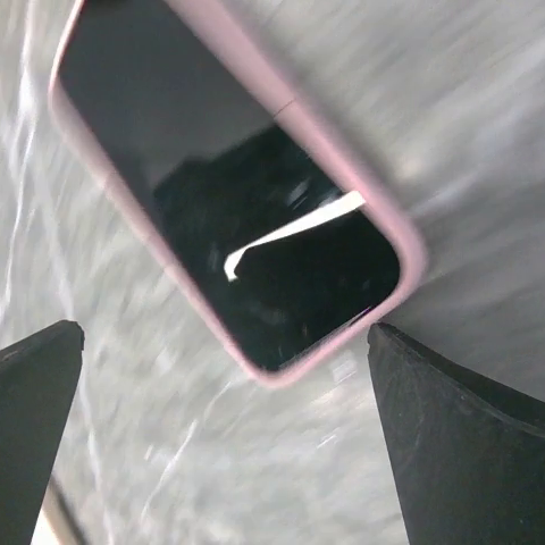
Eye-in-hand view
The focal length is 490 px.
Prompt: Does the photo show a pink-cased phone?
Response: Yep

